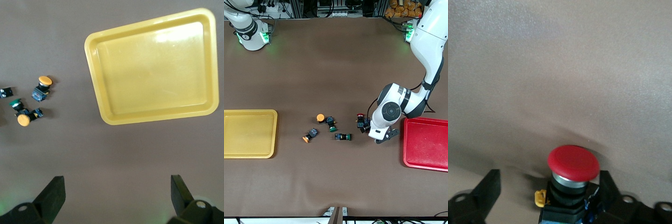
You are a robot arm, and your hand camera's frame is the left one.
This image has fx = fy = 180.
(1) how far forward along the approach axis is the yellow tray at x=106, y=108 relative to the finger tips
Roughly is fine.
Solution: 15 inches.
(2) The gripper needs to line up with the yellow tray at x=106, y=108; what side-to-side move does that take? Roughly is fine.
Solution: Left by 2 inches.
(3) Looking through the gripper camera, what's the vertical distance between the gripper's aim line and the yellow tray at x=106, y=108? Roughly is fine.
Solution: Up by 1 inch.
